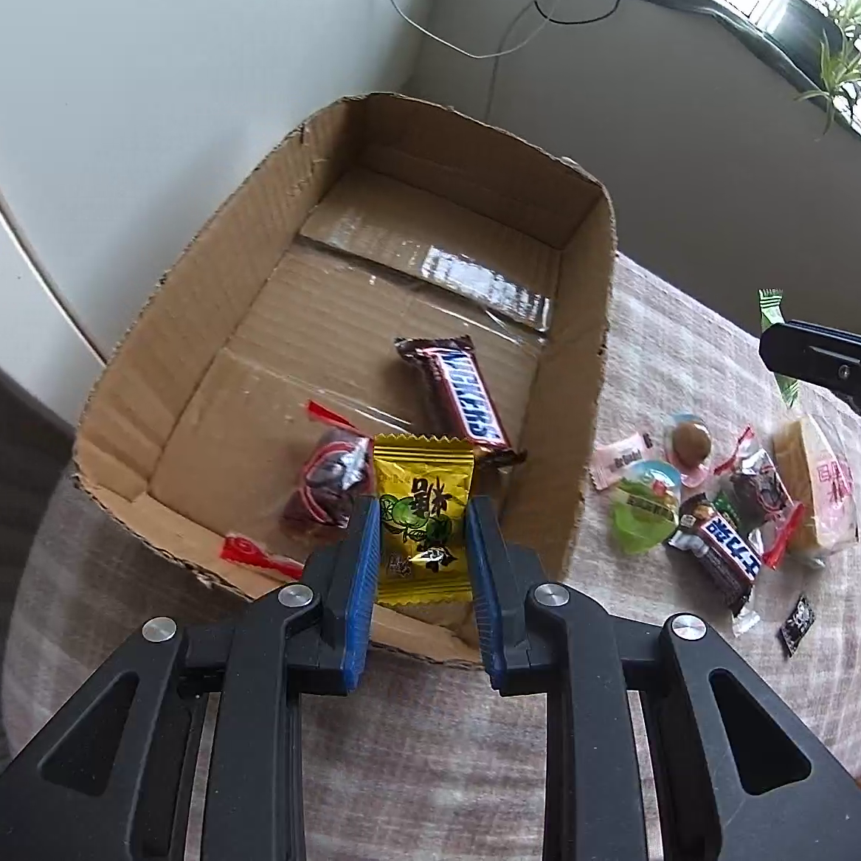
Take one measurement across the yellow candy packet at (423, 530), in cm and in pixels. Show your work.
Real size ≈ 4.6 cm
Edge pixels: (423, 436), (423, 603)
Apparent size = 603 - 436 = 167 px
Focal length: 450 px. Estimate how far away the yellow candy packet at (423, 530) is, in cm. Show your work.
Distance from the camera = focal length × real size / apparent size = 450 × 4.6 / 167 = 12.4 cm
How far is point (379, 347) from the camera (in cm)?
22.6
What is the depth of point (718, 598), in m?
0.213
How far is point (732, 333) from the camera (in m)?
0.309
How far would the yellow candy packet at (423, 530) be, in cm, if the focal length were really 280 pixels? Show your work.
Distance from the camera = focal length × real size / apparent size = 280 × 4.6 / 167 = 7.7 cm
